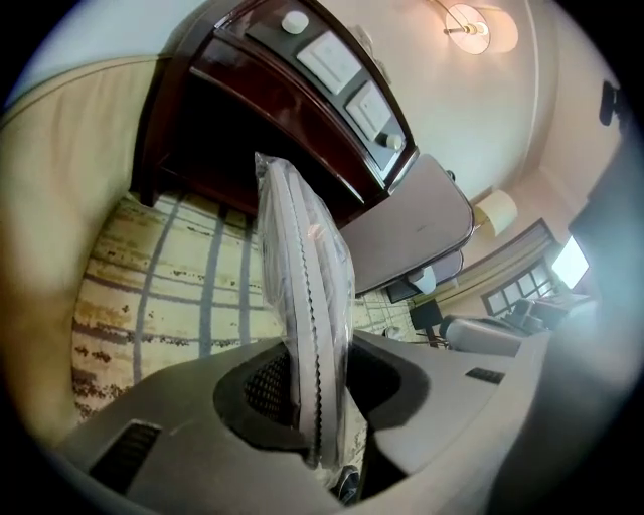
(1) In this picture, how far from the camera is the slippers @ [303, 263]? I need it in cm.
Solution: About 8.8 cm.
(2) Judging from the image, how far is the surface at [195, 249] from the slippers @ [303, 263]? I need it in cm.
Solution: Around 34.5 cm, point to point.
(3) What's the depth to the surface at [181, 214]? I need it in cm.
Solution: 29.6 cm, roughly.
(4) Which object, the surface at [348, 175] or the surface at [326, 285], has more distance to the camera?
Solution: The surface at [348, 175] is farther.
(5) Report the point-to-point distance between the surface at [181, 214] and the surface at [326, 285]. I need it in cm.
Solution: Straight line: 41.8 cm.
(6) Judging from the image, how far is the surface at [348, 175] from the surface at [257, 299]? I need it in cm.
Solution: Estimated: 36.6 cm.
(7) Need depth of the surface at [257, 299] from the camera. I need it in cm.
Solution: Close to 36.2 cm.
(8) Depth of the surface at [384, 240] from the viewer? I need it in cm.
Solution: Close to 67.9 cm.
